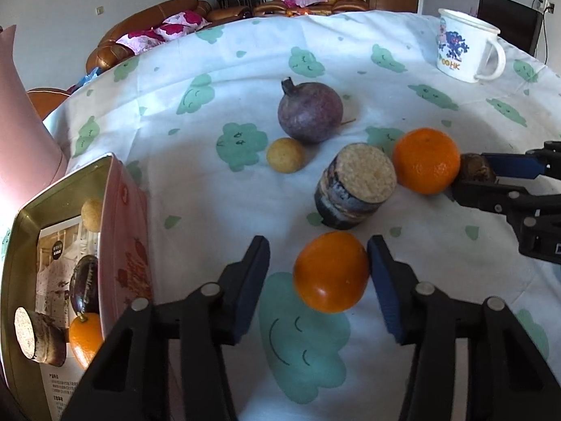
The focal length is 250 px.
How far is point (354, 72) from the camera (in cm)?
29.8
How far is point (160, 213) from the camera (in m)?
0.15
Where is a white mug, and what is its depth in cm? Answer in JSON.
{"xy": [467, 39], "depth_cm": 25.4}
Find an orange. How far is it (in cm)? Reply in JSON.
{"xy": [332, 266], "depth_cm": 10.0}
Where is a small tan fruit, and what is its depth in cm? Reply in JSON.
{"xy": [284, 155], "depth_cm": 16.7}
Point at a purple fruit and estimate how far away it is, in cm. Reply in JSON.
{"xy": [309, 113], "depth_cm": 17.3}
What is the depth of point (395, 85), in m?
0.27
